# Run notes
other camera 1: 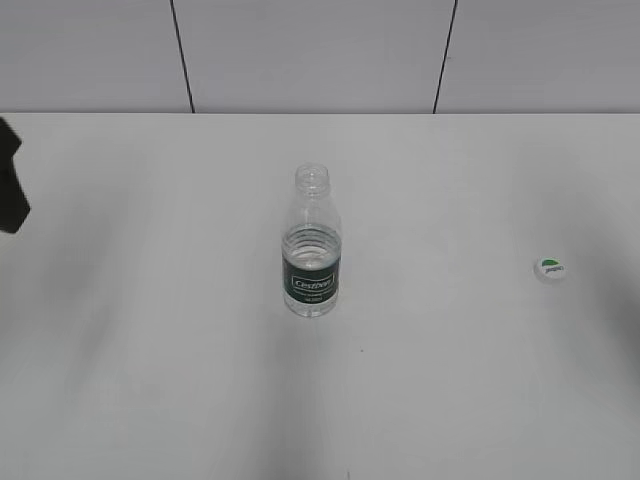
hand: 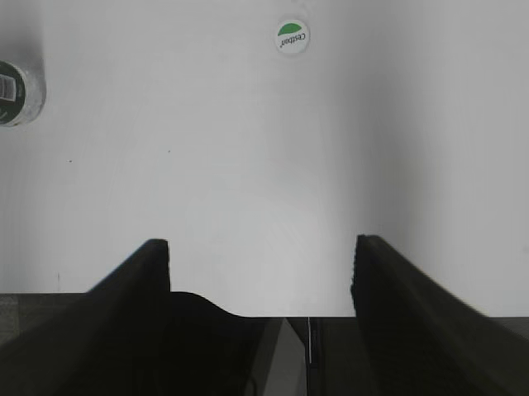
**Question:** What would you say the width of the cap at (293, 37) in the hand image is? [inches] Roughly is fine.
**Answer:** 1 inch

